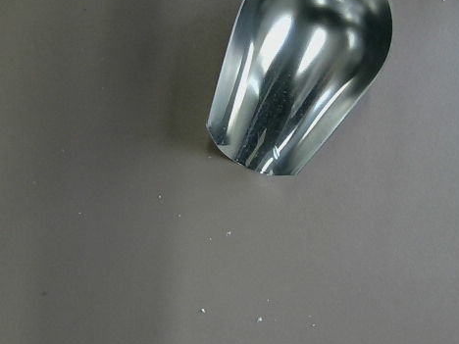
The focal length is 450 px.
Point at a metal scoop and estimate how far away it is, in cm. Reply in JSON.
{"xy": [309, 44], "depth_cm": 29.5}
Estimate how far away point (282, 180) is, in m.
0.32
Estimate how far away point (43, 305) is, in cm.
30.3
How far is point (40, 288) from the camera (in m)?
0.30
